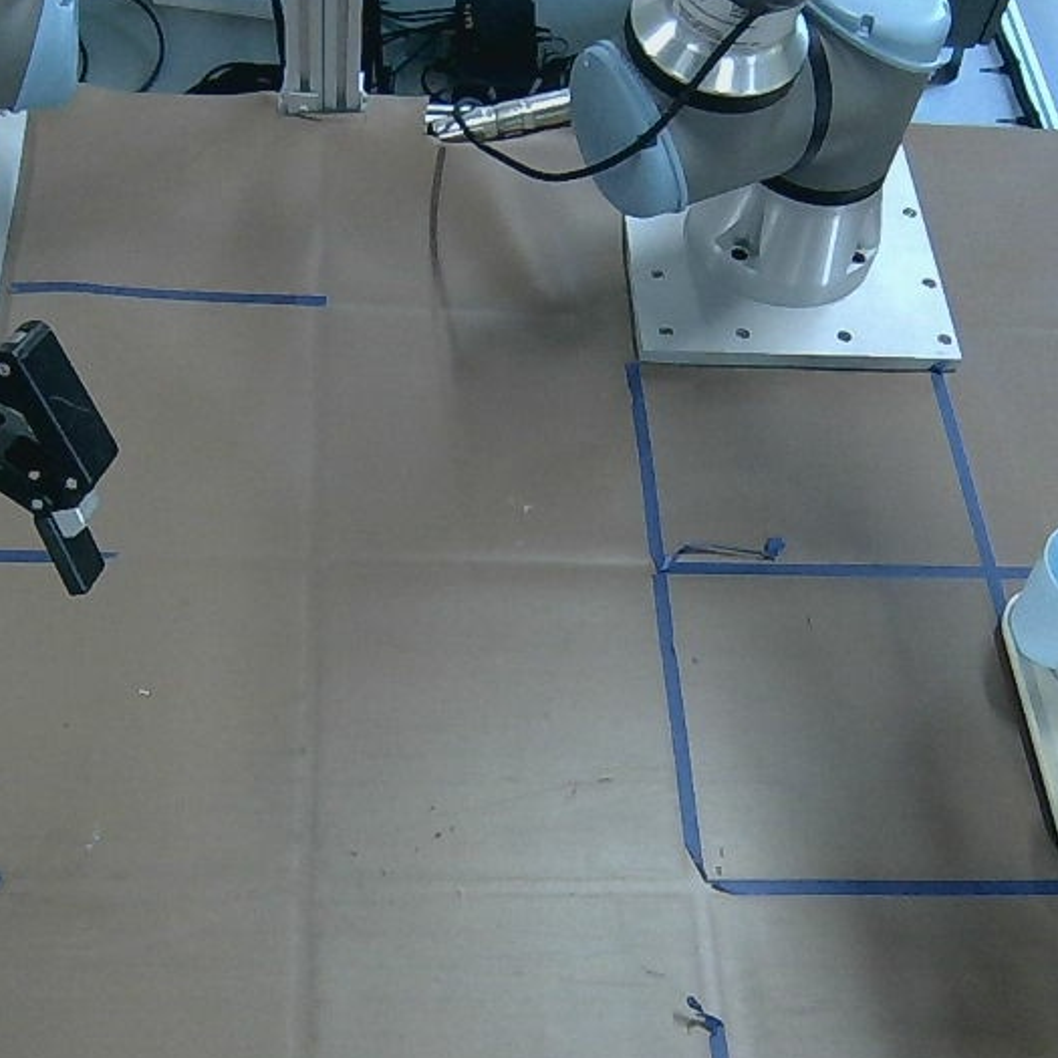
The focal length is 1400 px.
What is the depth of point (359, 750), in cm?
90.0
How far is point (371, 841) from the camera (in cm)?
87.0
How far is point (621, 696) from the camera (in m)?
0.931
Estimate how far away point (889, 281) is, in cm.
111.3
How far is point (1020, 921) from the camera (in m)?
0.862
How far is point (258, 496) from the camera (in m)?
0.997
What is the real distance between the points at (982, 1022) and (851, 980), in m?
0.079
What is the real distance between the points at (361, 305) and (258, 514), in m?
0.214
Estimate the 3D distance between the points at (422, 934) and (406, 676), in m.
0.180
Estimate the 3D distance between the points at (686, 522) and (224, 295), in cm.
40.0
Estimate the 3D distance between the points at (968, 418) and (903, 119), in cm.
22.3
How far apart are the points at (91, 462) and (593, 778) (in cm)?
46.8
